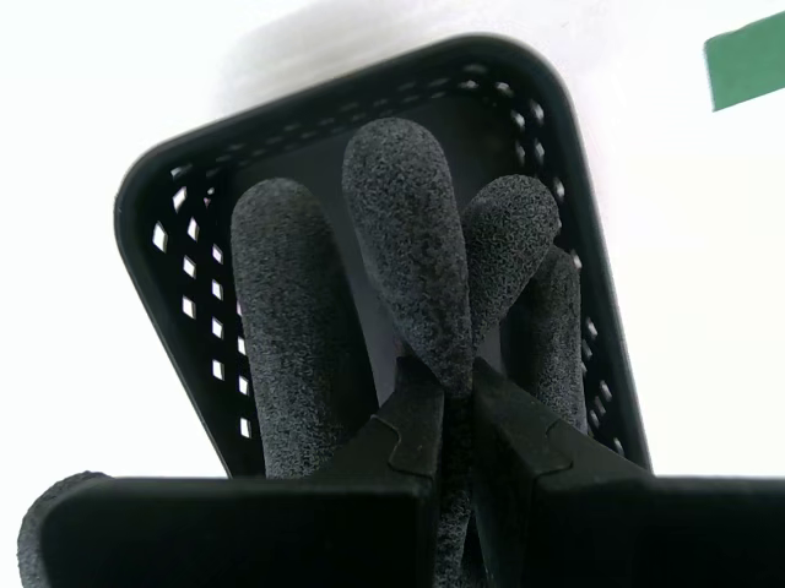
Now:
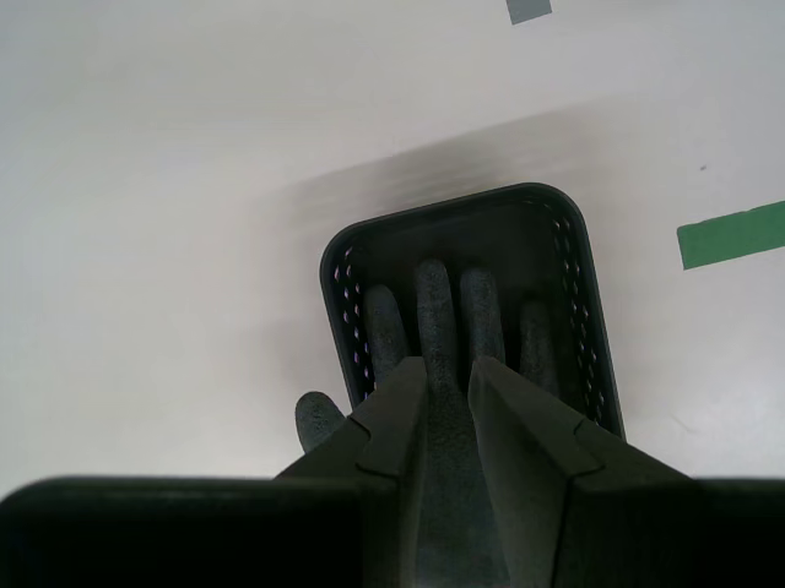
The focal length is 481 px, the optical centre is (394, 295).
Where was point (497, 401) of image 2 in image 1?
on the gripper
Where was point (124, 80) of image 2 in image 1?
out of view
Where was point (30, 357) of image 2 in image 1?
out of view
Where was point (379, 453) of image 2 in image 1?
on the gripper
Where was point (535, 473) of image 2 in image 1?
on the gripper
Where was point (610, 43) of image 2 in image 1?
out of view
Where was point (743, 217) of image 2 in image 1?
out of view
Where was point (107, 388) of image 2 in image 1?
out of view
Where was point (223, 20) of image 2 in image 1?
out of view
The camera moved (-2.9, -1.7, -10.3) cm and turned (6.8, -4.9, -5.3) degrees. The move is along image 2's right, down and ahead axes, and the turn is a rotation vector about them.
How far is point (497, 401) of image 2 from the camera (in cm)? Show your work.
In image 1: it moves with the camera, so can't triangulate
Depth ≈ 8.1 cm
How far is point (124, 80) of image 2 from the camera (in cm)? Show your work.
In image 1: out of view, so can't triangulate
Depth ≈ 31.2 cm
